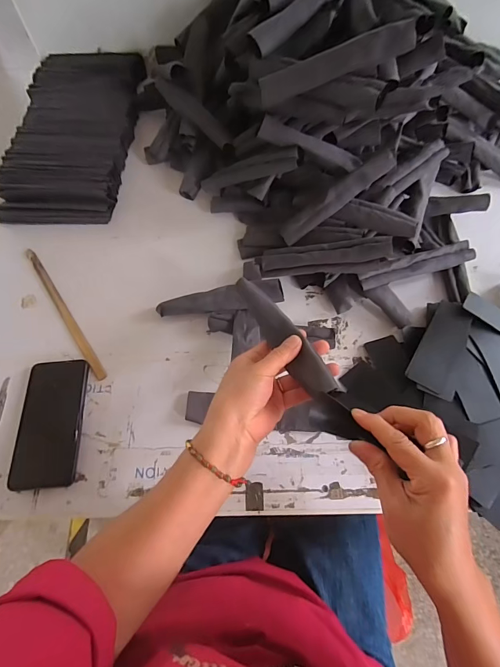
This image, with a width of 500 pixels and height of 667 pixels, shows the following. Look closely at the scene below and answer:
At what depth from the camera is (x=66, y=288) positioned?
564mm

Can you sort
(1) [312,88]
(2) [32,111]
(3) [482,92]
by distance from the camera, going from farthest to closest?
(2) [32,111] → (3) [482,92] → (1) [312,88]

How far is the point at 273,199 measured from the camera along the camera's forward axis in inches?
23.01

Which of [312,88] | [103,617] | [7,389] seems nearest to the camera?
[103,617]

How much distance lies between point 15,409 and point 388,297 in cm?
54.2

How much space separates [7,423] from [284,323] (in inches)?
15.45

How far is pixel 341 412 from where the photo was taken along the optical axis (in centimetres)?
33.1

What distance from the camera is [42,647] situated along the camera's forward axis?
0.226 m

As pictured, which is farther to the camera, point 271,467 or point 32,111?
point 32,111

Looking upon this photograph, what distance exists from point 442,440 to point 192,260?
0.447 m

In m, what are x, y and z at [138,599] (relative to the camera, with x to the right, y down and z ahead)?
(-0.093, 0.222, 0.297)

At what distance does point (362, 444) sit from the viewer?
1.036 feet

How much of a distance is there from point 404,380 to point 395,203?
0.266 m

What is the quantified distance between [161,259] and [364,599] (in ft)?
1.832

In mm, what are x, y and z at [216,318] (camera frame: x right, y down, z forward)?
(-48, -22, 517)

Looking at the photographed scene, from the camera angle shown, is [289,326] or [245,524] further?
[245,524]

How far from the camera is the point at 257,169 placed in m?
0.544

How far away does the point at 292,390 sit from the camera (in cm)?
38.5

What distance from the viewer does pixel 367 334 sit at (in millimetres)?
526

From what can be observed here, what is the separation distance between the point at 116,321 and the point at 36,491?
0.804 feet

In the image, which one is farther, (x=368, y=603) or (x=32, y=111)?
(x=32, y=111)

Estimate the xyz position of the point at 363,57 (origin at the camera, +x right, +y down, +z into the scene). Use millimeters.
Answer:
(135, -328, 422)

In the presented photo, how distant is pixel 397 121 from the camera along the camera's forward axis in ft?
1.758
